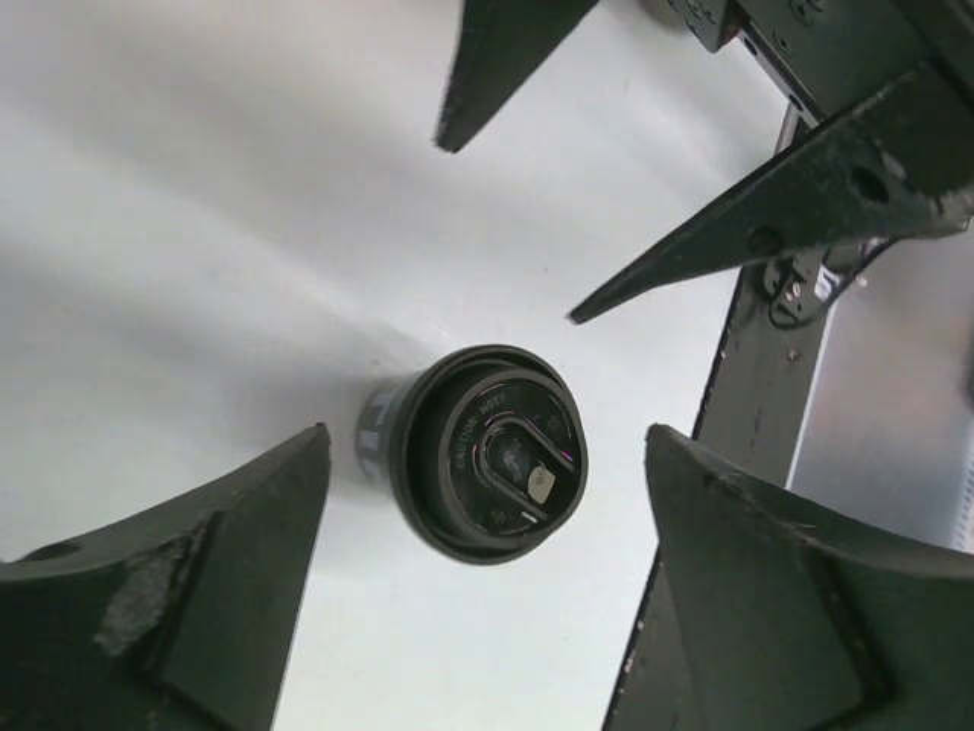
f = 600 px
Looking down the gripper's axis, how far ahead of the tips is the black cup at column 475, row 440 (inches)? Just the number.

1.6

Is the arm lined up on the black cup at column 475, row 440, give or take 1 in? Yes or no?

no

